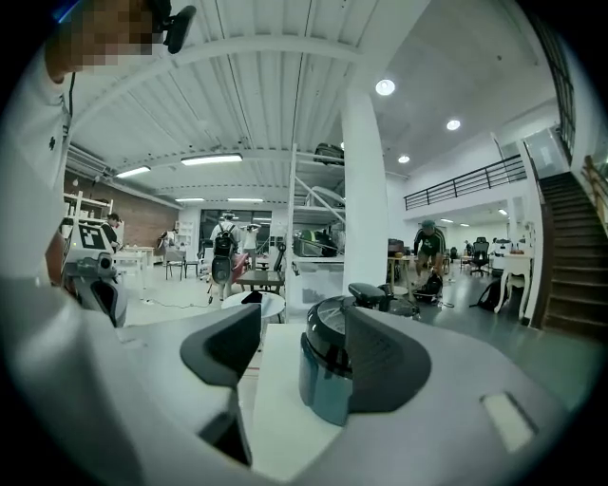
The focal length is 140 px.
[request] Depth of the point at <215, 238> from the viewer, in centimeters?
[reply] 232.0cm.
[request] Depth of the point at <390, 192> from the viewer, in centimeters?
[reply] 634.0cm.
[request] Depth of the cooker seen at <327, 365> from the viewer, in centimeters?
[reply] 19.3cm.
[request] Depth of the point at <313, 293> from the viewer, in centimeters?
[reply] 125.2cm.
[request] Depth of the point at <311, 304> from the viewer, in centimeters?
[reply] 123.2cm.
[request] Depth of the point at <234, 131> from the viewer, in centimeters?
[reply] 191.4cm.
